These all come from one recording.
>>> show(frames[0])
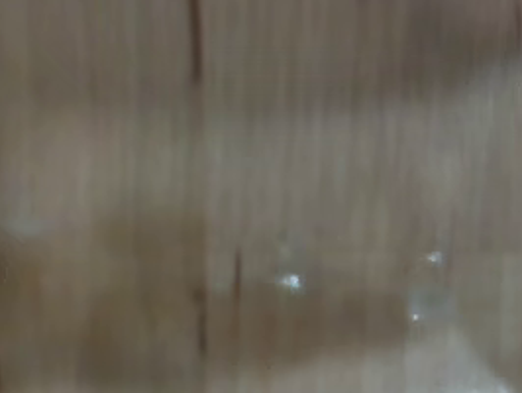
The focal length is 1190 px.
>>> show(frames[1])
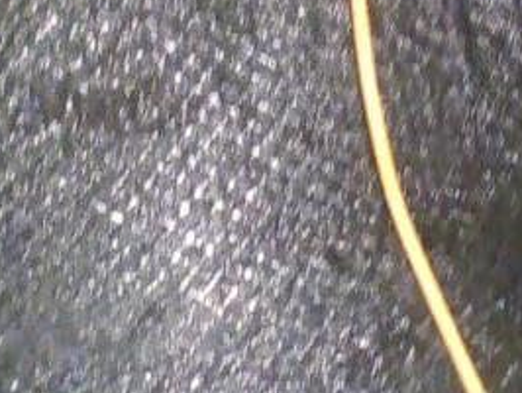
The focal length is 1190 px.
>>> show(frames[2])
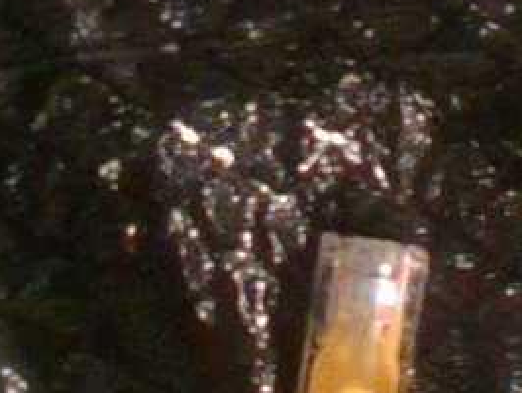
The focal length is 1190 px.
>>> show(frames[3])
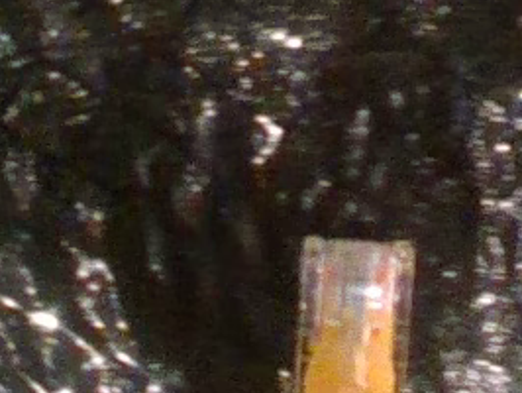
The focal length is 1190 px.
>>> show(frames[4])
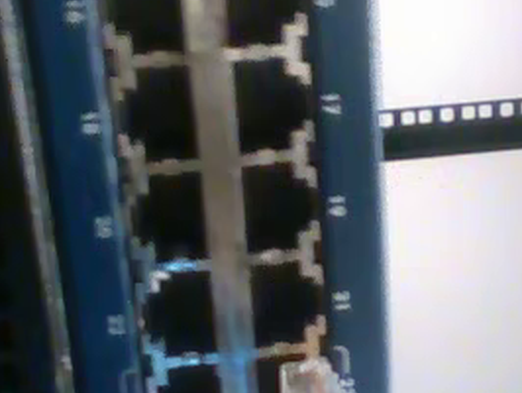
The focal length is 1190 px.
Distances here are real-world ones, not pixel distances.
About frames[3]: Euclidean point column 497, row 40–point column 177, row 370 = 2 inches.
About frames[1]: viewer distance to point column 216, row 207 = 18 inches.
